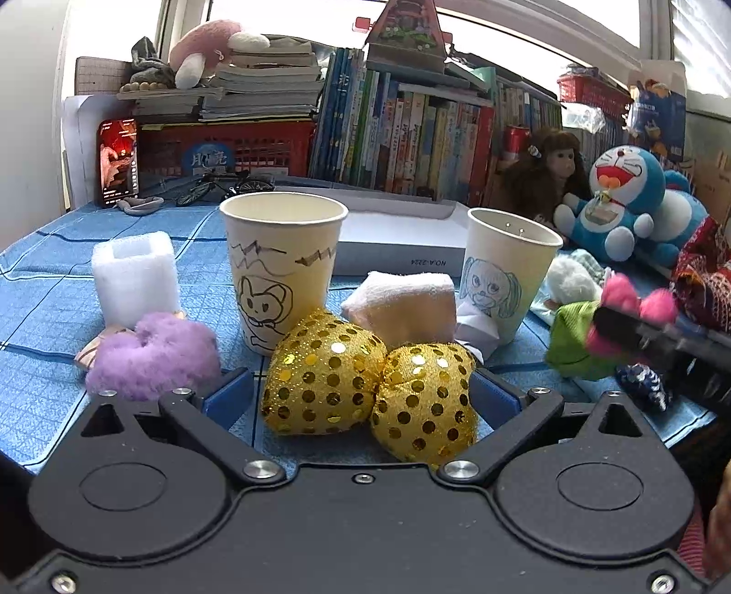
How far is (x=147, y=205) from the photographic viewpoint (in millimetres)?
407

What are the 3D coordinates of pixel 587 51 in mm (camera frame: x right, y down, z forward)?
(656, -694, 652)

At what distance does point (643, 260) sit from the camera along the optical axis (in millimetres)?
502

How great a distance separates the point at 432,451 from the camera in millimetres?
138

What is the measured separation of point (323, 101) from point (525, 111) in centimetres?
46.5

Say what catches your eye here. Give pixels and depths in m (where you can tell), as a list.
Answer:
- pink bow [635, 297]: 0.145 m
- gold sequin bow [365, 388]: 0.155 m
- folded cream cloth [406, 306]: 0.205 m
- purple scrunchie [150, 352]: 0.143 m
- green scrunchie [571, 338]: 0.178 m
- white box [397, 242]

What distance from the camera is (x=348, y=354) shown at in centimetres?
16.1

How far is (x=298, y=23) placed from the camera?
64.6 cm

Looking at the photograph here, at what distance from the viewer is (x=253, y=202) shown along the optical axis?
0.695 ft

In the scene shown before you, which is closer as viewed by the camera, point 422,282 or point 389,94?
point 422,282

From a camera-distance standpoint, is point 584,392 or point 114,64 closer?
point 584,392

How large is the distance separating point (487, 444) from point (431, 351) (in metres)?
0.105

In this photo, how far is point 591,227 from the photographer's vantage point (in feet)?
1.645

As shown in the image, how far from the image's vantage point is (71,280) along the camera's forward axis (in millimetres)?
235

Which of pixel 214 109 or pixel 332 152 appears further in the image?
pixel 332 152

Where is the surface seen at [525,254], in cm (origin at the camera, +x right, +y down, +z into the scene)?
(10.8, -2.3, 21.0)

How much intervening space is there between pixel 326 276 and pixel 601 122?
0.762 m

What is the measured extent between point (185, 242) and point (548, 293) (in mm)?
382
